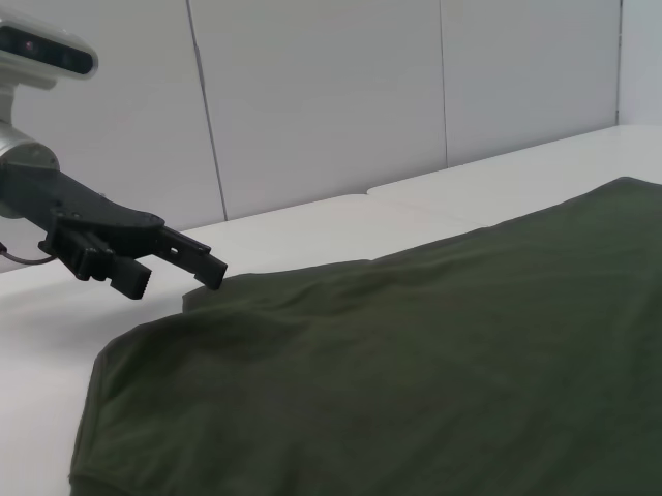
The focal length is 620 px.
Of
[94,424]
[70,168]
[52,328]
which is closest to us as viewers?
[94,424]

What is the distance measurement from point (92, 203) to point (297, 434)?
0.252 metres

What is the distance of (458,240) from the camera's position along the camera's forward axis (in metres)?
0.632

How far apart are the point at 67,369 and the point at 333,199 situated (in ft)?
1.624

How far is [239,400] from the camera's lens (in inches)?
15.16

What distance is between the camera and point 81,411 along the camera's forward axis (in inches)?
16.33

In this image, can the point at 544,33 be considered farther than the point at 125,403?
Yes

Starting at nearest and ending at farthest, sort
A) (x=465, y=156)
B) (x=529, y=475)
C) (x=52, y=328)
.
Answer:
1. (x=529, y=475)
2. (x=52, y=328)
3. (x=465, y=156)

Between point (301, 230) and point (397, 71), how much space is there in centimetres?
31.9

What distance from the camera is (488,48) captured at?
99.1cm

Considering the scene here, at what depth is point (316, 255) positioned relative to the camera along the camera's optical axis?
0.664 meters

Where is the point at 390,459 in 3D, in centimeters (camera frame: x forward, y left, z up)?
(31.5, -2.7, -10.5)

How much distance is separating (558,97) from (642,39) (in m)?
0.168

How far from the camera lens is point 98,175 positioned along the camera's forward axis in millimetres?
765

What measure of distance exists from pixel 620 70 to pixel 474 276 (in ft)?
2.571

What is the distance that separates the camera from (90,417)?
1.278 feet

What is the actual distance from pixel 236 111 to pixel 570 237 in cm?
45.3

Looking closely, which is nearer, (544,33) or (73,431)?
(73,431)

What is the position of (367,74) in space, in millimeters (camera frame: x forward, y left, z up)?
(905, -44, 252)

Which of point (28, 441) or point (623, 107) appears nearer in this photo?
point (28, 441)

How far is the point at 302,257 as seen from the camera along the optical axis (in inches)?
26.06

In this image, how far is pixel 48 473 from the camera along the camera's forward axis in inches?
13.97

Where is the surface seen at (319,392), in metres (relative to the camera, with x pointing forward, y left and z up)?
(0.384, 0.011, -0.088)
